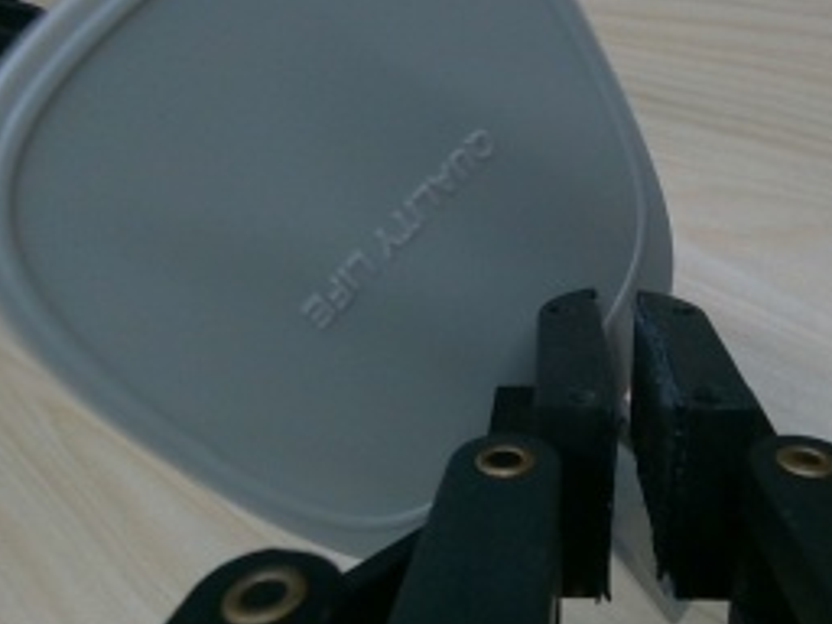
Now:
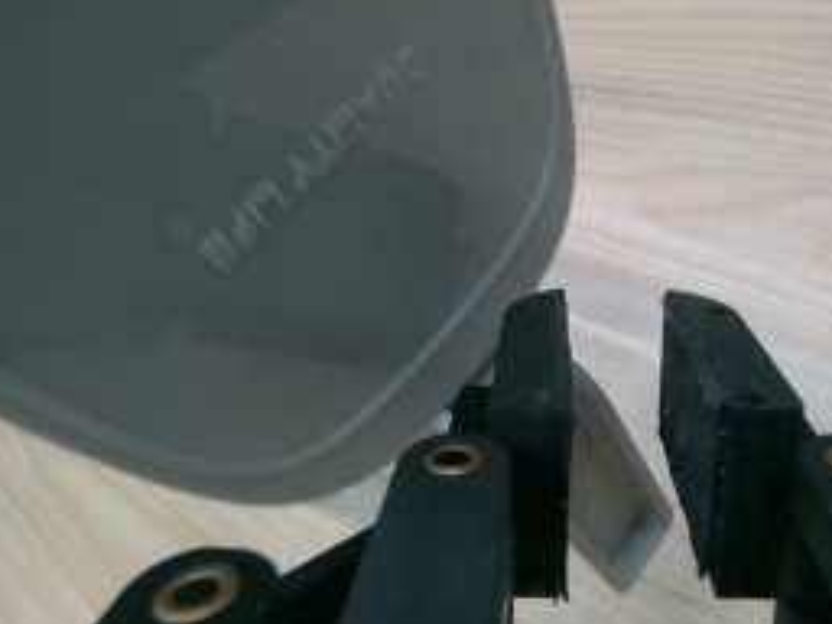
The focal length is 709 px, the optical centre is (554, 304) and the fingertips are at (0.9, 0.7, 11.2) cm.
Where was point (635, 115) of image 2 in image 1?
[677, 128]
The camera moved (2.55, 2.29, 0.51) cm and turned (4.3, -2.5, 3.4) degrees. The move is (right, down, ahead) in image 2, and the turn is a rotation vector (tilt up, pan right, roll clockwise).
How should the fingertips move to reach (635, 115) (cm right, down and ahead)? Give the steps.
Match in image 1: (677, 128)
Lens distortion: small
Without the rotation = (677, 128) rotated by (-4.3, 2.5, -3.4) degrees = (698, 175)
Shift in x = 698 - 635 = 63 px
Pixels from centre = 698 - 554 = 144 px
Depth = (focal length * move right - pixels from centre * move ahead) / shift = (709 * 2.55 - 144 * 0.51) / 63 = (1807.95 - 73.44) / 63 = 1734.51 / 63 = 27.5 cm
Right of the camera = (x - centre x) * depth / focal length = (635 - 554) * 27.5 / 709 = 3.1 cm
Down from the camera = (y - centre y) * depth / focal length = (115 - 304) * 27.5 / 709 = -7.3 cm
Offset = (right, down, depth) - fingertips = (3.1, -7.3, 27.5) - (0.9, 0.7, 11.2) = (2.2, -8.0, 16.3) cm
Would the fingertips close on that exact spot? no
